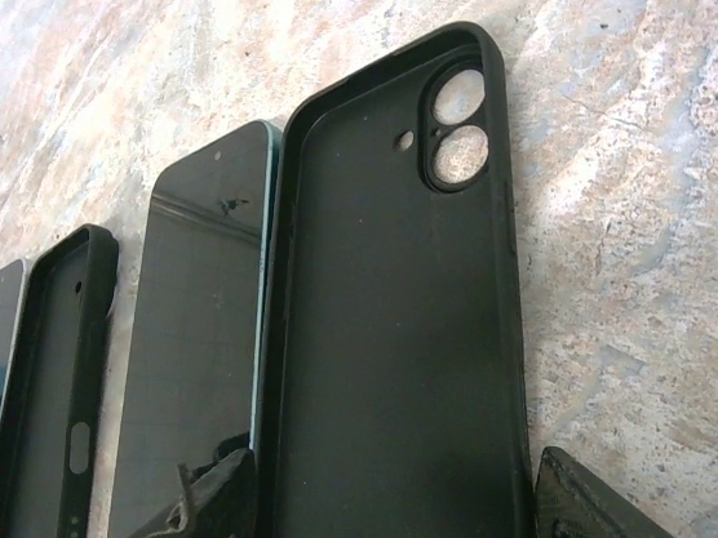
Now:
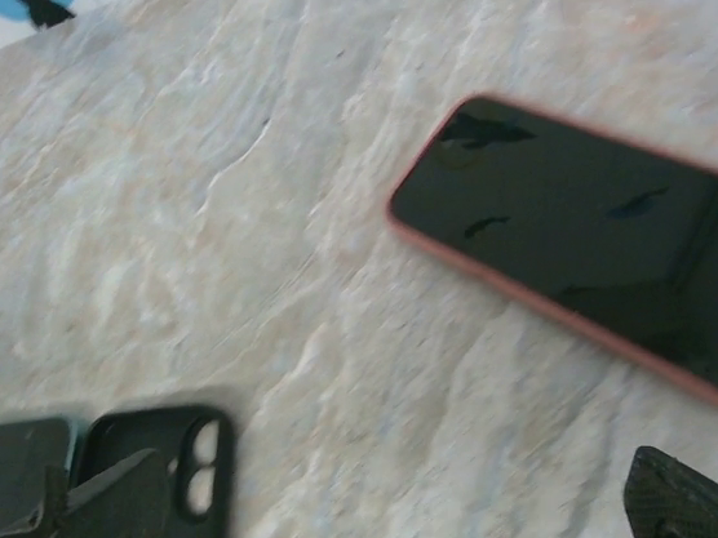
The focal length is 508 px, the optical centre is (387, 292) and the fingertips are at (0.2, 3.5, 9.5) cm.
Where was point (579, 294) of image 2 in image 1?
out of view
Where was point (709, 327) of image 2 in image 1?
out of view
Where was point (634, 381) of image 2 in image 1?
out of view
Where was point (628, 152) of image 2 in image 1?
out of view
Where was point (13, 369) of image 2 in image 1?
[191, 120]
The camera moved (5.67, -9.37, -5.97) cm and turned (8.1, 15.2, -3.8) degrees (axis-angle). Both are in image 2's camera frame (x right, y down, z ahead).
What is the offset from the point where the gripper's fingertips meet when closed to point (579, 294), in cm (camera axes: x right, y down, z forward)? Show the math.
In image 1: out of view, so can't triangulate
Depth by eye ≈ 16.9 cm
Right of the camera = (x − centre x) × depth ÷ focal length = (579 − 387) × 16.9 ÷ 508 = 6.4 cm
Down from the camera = (y − centre y) × depth ÷ focal length = (294 − 292) × 16.9 ÷ 508 = 0.1 cm
From the fingertips = (right, down, depth) − fingertips = (6.4, 0.1, 16.9) − (0.2, 3.5, 9.5) = (6.2, -3.4, 7.4) cm
Between the fingers? no
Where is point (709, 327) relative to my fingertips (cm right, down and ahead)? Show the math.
In image 1: out of view, so can't triangulate
Depth by eye ≈ 15.2 cm
Right of the camera ≈ 9.8 cm
Down from the camera ≈ 1.1 cm
From the fingertips = (right, down, depth) − fingertips = (9.8, 1.1, 15.2) − (0.2, 3.5, 9.5) = (9.6, -2.4, 5.7) cm
Between the fingers? no
